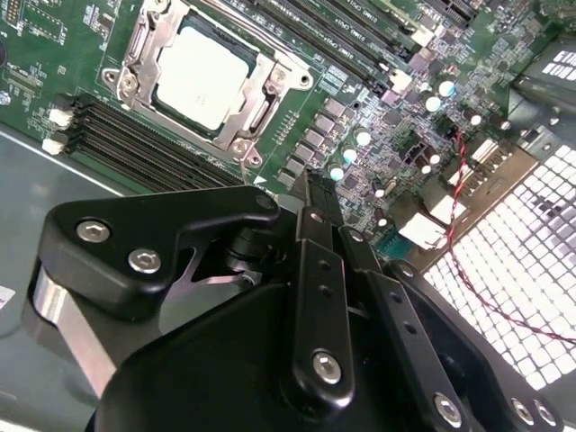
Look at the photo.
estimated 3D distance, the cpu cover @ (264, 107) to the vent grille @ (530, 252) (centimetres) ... 15
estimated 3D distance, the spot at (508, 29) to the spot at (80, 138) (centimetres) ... 24
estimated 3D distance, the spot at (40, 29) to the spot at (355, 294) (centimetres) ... 21
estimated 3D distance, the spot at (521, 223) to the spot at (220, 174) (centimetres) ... 16
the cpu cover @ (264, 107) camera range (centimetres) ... 20
